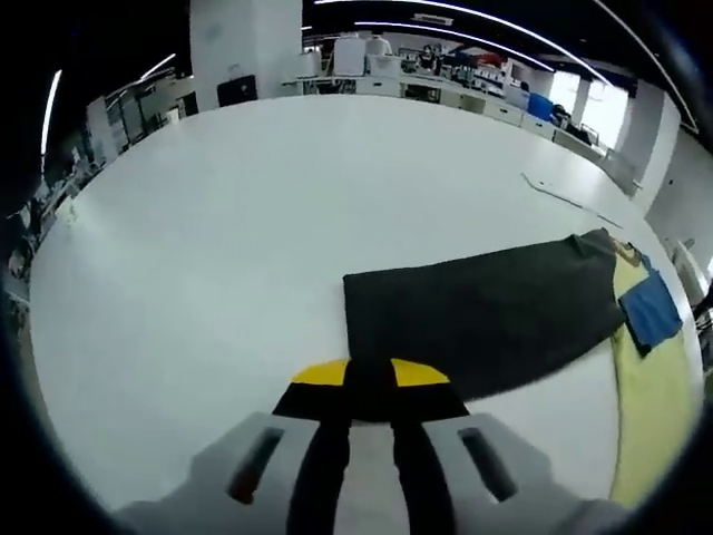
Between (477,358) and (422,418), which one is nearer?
(422,418)

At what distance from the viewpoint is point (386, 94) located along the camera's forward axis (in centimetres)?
167.8

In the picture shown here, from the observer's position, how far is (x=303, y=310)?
0.159m

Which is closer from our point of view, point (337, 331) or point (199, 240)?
point (337, 331)

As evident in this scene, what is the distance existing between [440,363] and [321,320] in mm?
82

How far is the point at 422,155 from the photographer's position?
1.105 ft

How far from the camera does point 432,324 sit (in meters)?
0.140

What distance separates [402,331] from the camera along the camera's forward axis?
0.139 meters

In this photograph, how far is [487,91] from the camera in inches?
144.28

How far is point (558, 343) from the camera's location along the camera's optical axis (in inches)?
4.87

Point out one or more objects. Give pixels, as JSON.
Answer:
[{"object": "blue sleeve", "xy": [650, 312]}]

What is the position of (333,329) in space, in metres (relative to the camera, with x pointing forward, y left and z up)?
(0.150, 0.022, -0.043)

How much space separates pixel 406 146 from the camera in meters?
0.360

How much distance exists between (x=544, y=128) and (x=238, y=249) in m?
2.575

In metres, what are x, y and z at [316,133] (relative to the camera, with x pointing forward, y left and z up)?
(0.421, 0.102, 0.268)

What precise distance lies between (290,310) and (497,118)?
234.6cm

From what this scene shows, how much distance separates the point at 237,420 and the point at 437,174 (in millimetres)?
337

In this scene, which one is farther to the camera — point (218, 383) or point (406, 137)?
point (406, 137)
